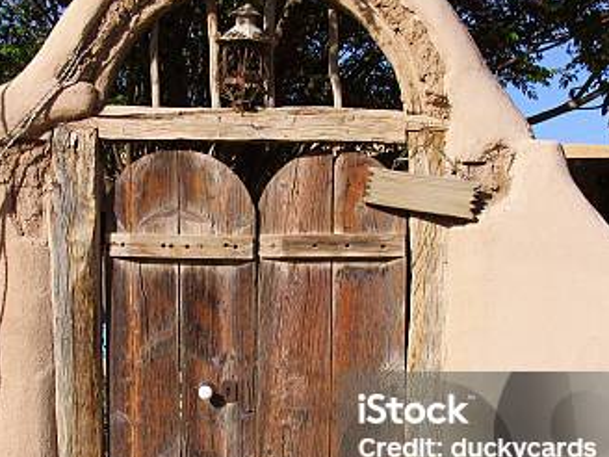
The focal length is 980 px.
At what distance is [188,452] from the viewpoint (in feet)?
14.8

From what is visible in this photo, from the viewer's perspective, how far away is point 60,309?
4.49 metres

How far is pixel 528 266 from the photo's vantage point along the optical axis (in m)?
4.40

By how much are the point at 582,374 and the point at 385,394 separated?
34.2 inches

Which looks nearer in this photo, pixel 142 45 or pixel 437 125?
pixel 437 125

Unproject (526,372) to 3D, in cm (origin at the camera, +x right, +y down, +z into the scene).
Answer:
(98, 64, 437)

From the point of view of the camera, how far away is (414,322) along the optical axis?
178 inches

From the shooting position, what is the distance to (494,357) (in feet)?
14.4

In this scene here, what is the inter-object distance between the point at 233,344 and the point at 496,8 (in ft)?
16.5

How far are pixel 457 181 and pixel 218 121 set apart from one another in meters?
1.14

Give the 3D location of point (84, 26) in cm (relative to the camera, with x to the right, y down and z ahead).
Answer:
(-103, -94, 456)

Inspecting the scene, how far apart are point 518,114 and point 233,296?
156 cm

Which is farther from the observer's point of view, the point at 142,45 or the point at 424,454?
the point at 142,45

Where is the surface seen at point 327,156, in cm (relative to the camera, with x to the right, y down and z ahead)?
(11, -33, 461)

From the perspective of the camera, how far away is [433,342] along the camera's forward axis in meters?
4.48

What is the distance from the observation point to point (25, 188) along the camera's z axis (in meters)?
4.57

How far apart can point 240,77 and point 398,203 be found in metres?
0.96

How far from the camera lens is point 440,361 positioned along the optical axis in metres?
4.46

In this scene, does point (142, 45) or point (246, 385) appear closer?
point (246, 385)

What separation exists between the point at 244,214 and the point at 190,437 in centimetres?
108

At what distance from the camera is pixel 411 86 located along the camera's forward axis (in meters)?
4.61
